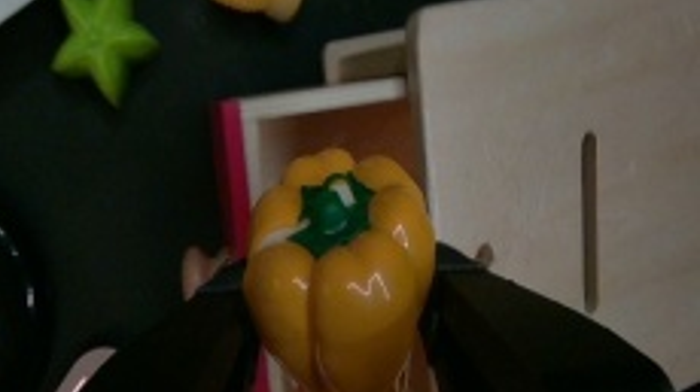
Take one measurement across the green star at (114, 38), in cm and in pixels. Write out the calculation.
Actual size ≈ 3.7 cm
Endpoints: (70, 35), (155, 42)
Size in the image = √((155 - 70)² + (42 - 35)²) = 85 px
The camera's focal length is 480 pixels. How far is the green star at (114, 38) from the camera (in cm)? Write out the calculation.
Depth = focal length · actual size / size in the image = 480 · 3.7 / 85 = 20.9 cm
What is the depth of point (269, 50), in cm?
26.6
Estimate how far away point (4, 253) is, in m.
0.23
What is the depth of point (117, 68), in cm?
22.3
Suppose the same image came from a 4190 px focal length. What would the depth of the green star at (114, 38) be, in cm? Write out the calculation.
Depth = focal length · actual size / size in the image = 4190 · 3.7 / 85 = 182.4 cm
